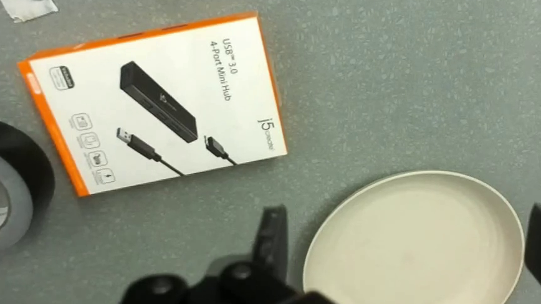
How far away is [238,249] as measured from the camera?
0.515 metres

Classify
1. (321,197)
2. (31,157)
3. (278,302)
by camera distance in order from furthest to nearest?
1. (321,197)
2. (31,157)
3. (278,302)

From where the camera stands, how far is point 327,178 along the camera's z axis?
48.2 cm

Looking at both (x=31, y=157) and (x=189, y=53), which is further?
(x=31, y=157)

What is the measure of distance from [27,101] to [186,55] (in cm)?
16.6

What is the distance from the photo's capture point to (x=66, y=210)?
1.610 feet

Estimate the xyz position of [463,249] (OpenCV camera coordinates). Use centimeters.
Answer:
(22.7, 11.5, 51.4)

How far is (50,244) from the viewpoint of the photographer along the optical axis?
1.661 ft

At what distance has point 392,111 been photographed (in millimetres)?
454

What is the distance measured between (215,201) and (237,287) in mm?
385

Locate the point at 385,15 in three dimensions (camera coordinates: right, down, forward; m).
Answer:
(0.106, -0.126, 0.418)

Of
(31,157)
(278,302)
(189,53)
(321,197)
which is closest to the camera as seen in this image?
(278,302)

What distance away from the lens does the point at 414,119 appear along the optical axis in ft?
1.501

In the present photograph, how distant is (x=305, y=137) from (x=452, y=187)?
171mm

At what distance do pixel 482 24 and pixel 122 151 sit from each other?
352 mm

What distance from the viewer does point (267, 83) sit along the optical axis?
0.398m

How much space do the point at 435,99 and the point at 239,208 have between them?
233mm

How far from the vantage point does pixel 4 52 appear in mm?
428

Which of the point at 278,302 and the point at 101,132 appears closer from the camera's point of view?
the point at 278,302

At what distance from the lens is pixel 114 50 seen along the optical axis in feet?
1.266

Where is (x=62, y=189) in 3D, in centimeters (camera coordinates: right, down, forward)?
(-20.6, 3.8, 48.1)

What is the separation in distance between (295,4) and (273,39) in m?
0.037

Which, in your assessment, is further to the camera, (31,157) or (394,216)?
(394,216)
